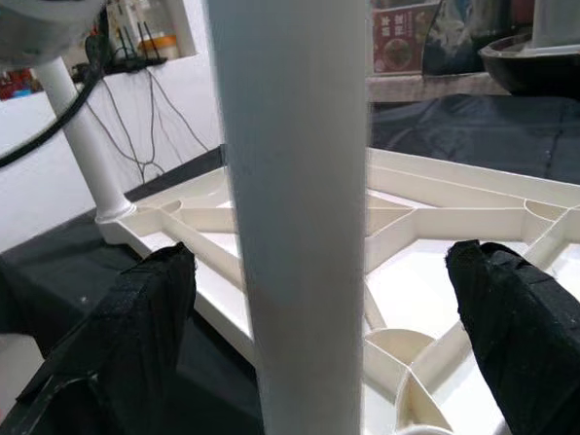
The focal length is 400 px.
Distance of the spot at pixel x=104, y=238 from the lens in inches? Answer in JSON.
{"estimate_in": 20.3}
Identify whichever of the spot at pixel x=123, y=411 and the spot at pixel x=336, y=153 lies farther from the camera. Answer in JSON.
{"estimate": "spot at pixel x=336, y=153"}
From where this photo was taken, how far away is the spot at pixel x=258, y=180 in inches? Answer in JSON.
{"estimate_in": 3.6}
